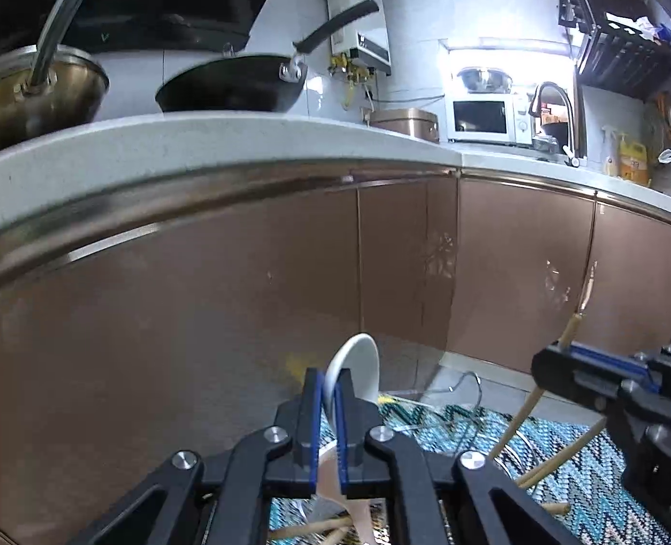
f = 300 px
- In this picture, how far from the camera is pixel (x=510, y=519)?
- 0.040 metres
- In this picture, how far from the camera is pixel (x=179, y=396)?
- 0.214 metres
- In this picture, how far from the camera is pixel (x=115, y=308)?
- 0.163 metres
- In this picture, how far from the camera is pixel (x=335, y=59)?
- 1.057 metres
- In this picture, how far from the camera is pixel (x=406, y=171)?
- 0.503 metres
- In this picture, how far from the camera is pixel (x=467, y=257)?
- 0.893 metres
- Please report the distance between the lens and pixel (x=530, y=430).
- 0.266 metres
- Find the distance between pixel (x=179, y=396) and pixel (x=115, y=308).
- 0.100 metres
